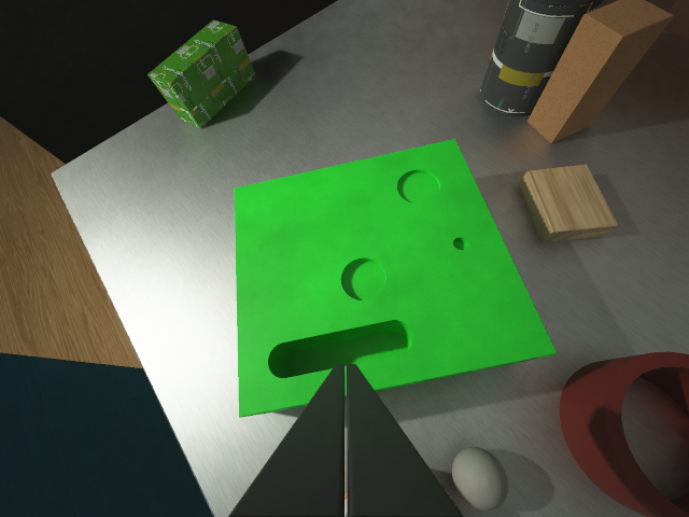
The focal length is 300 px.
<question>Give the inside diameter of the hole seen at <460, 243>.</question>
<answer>~1.0 cm</answer>
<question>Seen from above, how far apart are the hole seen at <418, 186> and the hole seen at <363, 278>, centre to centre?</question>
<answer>~8.9 cm</answer>
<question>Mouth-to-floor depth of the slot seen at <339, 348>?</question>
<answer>~4.1 cm</answer>
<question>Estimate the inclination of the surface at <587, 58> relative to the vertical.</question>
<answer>~0°</answer>
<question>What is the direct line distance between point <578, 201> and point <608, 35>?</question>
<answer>~12.5 cm</answer>
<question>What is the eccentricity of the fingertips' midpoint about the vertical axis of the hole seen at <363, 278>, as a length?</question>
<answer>~6.9 cm</answer>
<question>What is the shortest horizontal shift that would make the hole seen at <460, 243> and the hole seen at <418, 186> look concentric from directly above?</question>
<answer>~5.8 cm</answer>
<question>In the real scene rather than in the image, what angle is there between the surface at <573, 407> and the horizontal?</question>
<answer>~90°</answer>
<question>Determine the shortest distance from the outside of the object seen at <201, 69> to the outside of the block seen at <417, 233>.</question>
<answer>~17.8 cm</answer>
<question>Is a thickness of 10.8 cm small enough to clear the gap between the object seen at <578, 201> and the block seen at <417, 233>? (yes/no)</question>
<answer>no</answer>
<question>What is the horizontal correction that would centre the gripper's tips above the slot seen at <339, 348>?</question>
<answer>~2.4 cm</answer>
